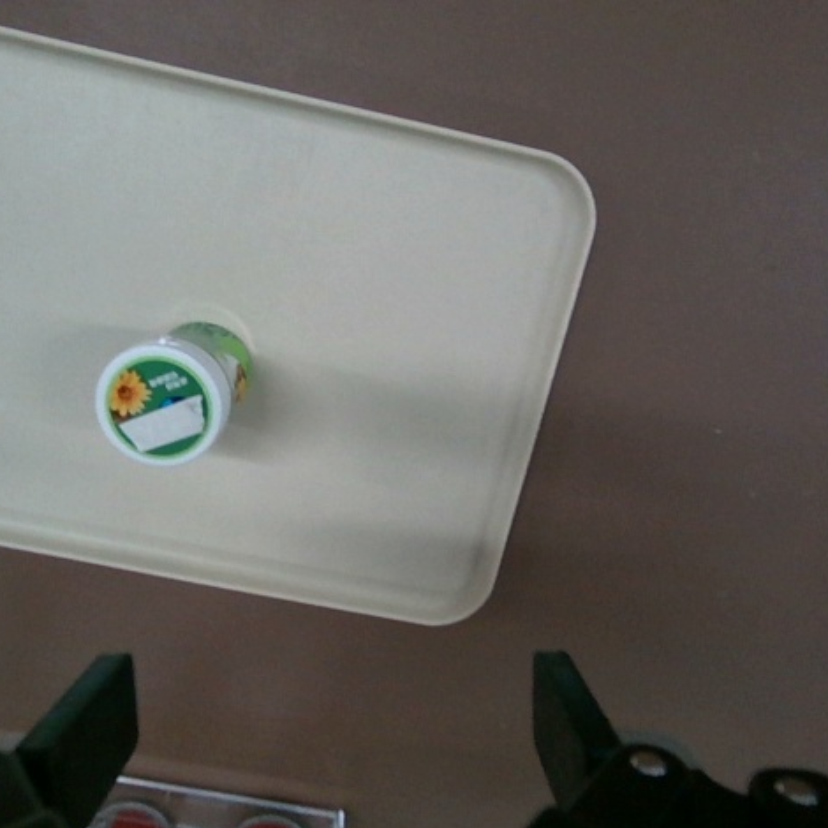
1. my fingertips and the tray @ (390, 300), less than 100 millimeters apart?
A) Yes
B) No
B
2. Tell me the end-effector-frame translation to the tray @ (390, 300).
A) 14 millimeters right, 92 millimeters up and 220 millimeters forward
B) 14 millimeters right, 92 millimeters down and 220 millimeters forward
A
